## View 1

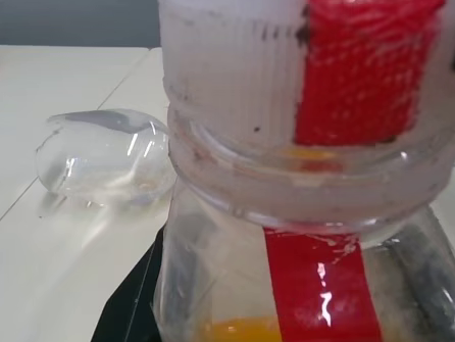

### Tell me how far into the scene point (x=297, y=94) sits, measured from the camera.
0.075m

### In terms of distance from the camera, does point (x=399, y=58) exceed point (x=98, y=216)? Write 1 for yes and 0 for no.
0

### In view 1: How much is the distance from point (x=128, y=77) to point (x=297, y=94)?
0.471m

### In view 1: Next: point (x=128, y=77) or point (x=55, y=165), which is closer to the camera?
Point (x=55, y=165)

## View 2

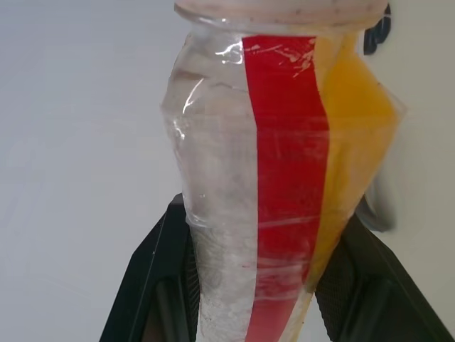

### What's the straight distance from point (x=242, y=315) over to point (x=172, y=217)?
0.035m

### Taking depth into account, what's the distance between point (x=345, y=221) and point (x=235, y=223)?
0.024m

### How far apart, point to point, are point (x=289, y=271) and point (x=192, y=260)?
0.024m

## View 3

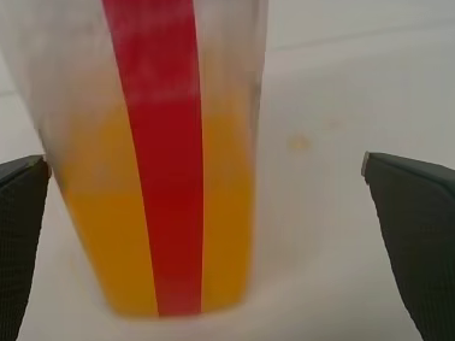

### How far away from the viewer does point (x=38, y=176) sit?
0.084m

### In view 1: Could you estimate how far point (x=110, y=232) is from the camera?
0.278m

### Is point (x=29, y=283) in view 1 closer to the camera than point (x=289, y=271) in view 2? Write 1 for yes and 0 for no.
0

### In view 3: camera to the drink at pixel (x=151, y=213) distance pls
0.097m

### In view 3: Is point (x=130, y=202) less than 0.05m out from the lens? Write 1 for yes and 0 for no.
0

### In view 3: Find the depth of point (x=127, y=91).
0.080m

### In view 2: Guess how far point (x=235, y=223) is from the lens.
0.061m

